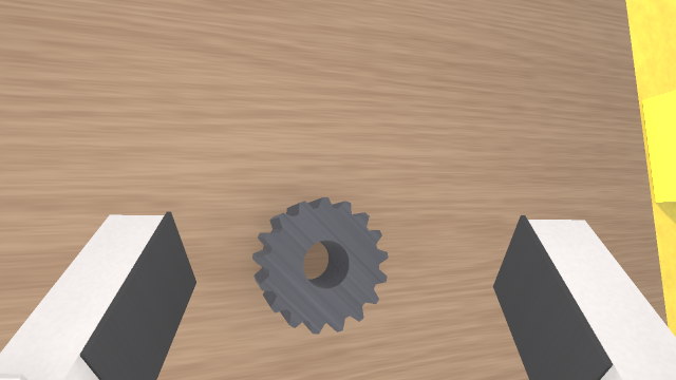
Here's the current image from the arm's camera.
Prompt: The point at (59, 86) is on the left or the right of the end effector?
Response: Left

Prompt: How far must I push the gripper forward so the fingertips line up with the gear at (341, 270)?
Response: 18 millimeters

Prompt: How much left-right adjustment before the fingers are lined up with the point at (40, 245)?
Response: Left by 87 millimeters

